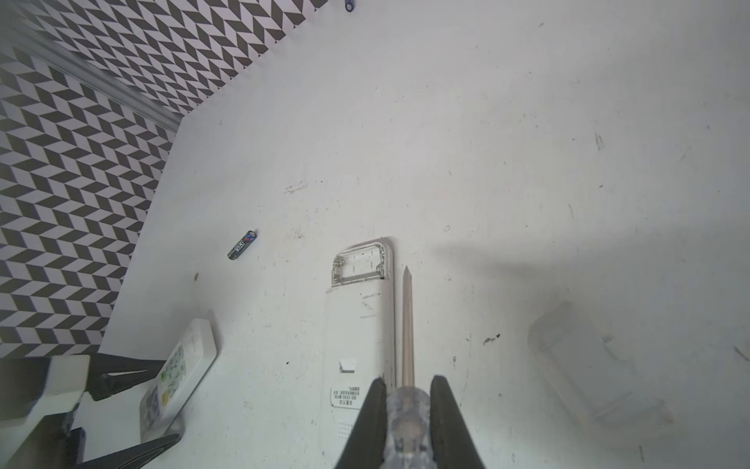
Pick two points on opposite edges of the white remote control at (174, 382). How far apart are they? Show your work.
Actual size ~ 13.5 cm
Endpoints: (140, 436), (210, 328)
Size in pixels = sqrt((210 - 140)**2 + (436 - 328)**2) = 129 px
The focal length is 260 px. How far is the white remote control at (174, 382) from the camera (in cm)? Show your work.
Distance = focal length * actual size / size in pixels = 260 * 13.5 / 129 = 27.2 cm
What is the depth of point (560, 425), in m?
0.119
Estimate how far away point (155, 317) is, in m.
0.395
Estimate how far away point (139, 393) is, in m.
0.354
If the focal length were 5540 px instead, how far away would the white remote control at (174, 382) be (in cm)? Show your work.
Distance = focal length * actual size / size in pixels = 5540 * 13.5 / 129 = 579.8 cm
